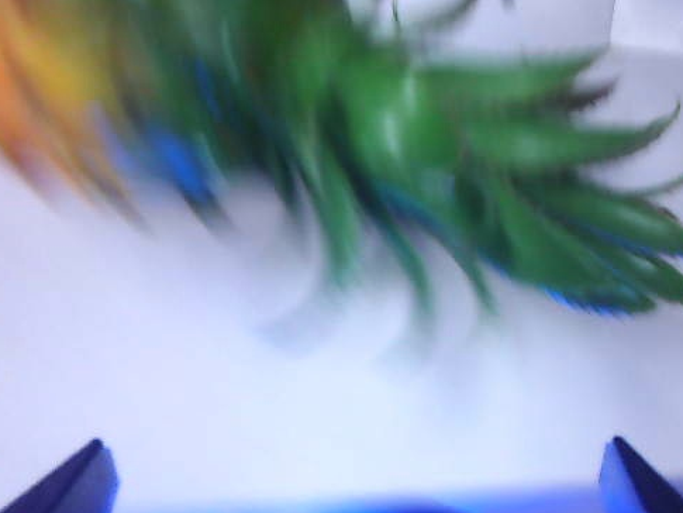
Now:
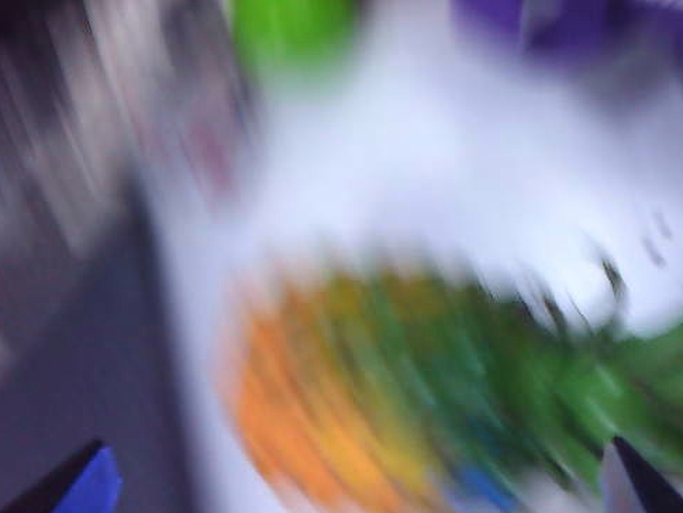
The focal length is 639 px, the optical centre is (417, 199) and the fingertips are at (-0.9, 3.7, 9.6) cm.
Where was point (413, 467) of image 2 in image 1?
[67, 76]
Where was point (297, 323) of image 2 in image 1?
out of view
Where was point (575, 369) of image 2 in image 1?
[370, 64]
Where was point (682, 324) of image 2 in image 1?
[530, 72]
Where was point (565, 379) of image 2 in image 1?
[352, 68]
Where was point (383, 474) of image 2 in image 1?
[11, 68]
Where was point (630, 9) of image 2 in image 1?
out of view
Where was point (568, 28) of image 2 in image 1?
out of view
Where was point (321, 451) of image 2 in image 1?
out of view
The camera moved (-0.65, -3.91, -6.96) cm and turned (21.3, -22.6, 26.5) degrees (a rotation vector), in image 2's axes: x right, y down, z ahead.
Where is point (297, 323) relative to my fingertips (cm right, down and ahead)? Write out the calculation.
Same point in image 1: out of view, so can't triangulate
Depth ≈ 24.4 cm
Right of the camera = (x − centre x) × depth / focal length = (297 − 417) × 24.4 / 639 = -4.6 cm
Down from the camera = (y − centre y) × depth / focal length = (323 − 199) × 24.4 / 639 = 4.7 cm
Offset = (right, down, depth) − fingertips = (-4.6, 4.7, 24.4) − (-0.9, 3.7, 9.6) = (-3.7, 1.0, 14.8) cm
Between the fingers? no
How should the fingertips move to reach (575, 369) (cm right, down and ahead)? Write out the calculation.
Same point in image 1: (370, 64)
Lens distortion: small
Without the rotation = (370, 64) rotated by (-21.3, 22.6, -26.5) degrees = (620, 274)
Parallax in y = 274 − 369 = -95 px
Pixels from centre = 274 − 199 = 75 px
Depth = (focal length × move down − pixels from centre × move ahead) / parallax = (639 × (-3.91) − 75 × (-6.96)) / (-95) = (-2498.49 − (-522)) / (-95) = -1976.49 / (-95) = 20.8 cm
Right of the camera = (x − centre x) × depth / focal length = (575 − 417) × 20.8 / 639 = 5.1 cm
Down from the camera = (y − centre y) × depth / focal length = (369 − 199) × 20.8 / 639 = 5.5 cm
Offset = (right, down, depth) − fingertips = (5.1, 5.5, 20.8) − (-0.9, 3.7, 9.6) = (6.0, 1.8, 11.2) cm
Between the fingers? no
